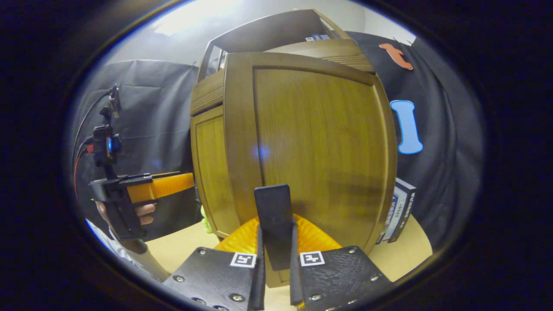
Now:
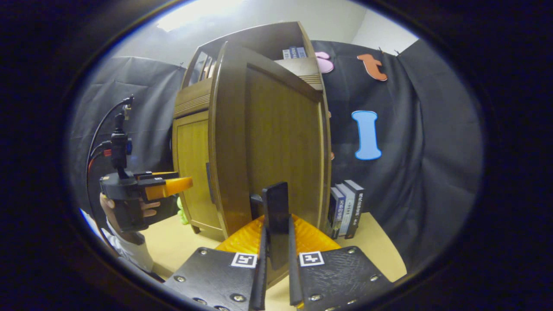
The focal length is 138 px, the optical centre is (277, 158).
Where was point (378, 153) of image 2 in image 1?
[420, 147]
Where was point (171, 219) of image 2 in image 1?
[193, 227]
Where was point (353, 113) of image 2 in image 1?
[391, 103]
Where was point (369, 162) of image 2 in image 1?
[412, 156]
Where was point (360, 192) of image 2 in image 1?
[412, 192]
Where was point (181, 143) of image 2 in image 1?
[201, 143]
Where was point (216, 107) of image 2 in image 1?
moved
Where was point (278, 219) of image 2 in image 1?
on the gripper
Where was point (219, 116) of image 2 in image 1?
moved
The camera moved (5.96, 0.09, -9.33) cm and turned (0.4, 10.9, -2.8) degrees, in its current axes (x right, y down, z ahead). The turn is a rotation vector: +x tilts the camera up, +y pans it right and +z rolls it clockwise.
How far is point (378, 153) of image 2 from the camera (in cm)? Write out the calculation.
Same point in image 1: (420, 147)
Lens distortion: too large to triangulate
Depth by eye ≈ 63.9 cm
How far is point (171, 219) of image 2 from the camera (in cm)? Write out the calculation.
Same point in image 1: (193, 227)
Lens distortion: too large to triangulate
Depth by eye ≈ 59.3 cm
